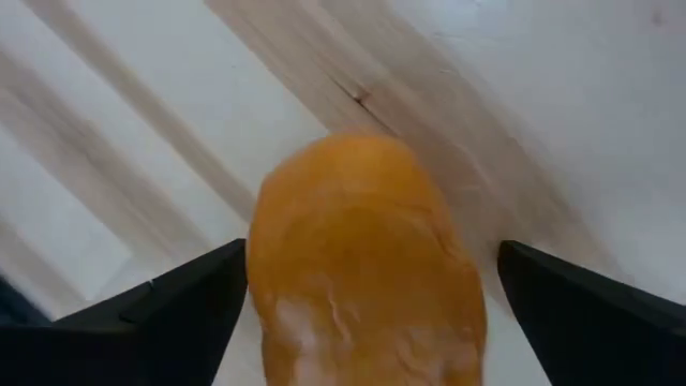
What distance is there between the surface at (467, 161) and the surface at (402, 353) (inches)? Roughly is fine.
Approximately 2in.

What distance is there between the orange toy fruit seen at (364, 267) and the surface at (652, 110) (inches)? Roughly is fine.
Approximately 4in.

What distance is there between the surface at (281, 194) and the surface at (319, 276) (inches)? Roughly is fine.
Approximately 1in.

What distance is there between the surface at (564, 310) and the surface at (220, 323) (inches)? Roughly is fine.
Approximately 3in.

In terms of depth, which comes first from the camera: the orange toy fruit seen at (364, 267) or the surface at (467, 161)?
The orange toy fruit seen at (364, 267).

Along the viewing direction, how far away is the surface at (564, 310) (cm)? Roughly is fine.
Approximately 8cm.

